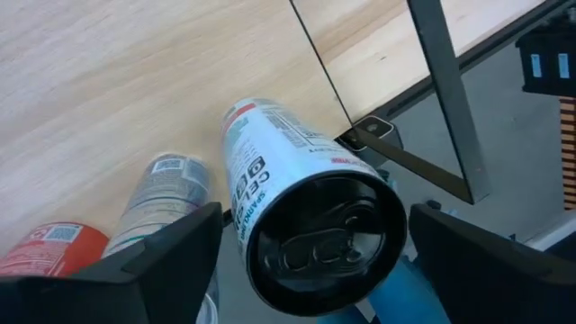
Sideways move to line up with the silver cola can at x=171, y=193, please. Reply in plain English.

Best guess: 3.1 inches left.

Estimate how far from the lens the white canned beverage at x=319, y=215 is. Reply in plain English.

Maybe 4.1 inches.

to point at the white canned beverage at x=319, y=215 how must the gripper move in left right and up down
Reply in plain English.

0.0 inches right and 0.1 inches up, roughly.

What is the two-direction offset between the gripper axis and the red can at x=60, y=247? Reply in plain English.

You'd move 6.2 inches left and 2.3 inches down.

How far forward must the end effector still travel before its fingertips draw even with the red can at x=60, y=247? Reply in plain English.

Looks like 2.3 inches.

